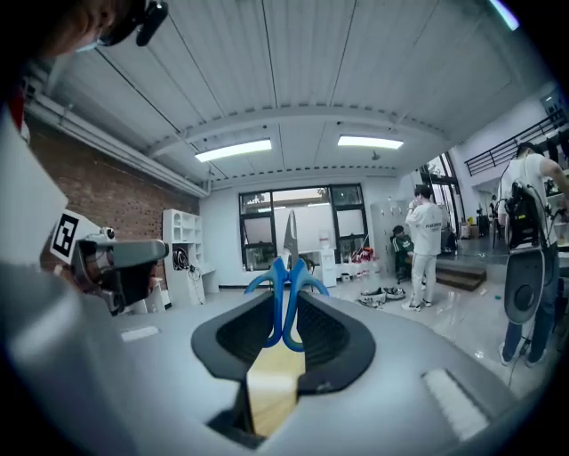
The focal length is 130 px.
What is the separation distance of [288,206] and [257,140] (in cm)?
207.3

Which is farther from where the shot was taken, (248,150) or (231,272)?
(231,272)

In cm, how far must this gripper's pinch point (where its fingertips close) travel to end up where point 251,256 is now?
357.5

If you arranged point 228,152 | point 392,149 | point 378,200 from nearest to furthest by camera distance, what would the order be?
point 228,152
point 392,149
point 378,200

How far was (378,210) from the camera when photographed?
8.975 feet

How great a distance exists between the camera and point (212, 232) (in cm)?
328.6

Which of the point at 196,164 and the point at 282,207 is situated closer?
the point at 196,164

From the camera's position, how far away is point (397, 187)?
3.110 metres

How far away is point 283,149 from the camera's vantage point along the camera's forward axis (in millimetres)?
2321

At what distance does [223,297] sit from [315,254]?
2.434 m

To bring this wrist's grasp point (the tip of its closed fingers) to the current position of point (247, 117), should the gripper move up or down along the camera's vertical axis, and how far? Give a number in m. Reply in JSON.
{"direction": "up", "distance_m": 1.439}

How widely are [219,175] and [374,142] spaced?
334.5 cm

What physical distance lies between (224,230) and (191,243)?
0.894 meters

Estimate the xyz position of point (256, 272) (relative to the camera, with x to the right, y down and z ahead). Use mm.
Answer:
(-747, 1172, 3179)

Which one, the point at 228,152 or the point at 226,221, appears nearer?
the point at 228,152

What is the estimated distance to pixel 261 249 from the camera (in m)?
3.459

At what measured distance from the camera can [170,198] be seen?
2.293 m

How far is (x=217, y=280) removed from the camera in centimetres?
293.7

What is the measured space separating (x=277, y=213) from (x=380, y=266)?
9.224 ft

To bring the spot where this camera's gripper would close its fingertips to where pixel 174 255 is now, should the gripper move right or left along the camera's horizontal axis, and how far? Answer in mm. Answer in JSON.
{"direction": "left", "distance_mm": 2058}

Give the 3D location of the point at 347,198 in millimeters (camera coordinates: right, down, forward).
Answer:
(1674, -743, 3452)

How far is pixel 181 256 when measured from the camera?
2064 millimetres

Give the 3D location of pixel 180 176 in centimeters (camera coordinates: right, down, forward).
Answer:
(-205.6, -93.3, 209.3)

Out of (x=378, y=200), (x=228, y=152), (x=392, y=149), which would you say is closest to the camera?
(x=228, y=152)

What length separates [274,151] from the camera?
2.385 m

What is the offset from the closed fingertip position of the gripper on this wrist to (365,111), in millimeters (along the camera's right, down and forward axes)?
(1104, -1619, 1240)

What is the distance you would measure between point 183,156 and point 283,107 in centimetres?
201.2
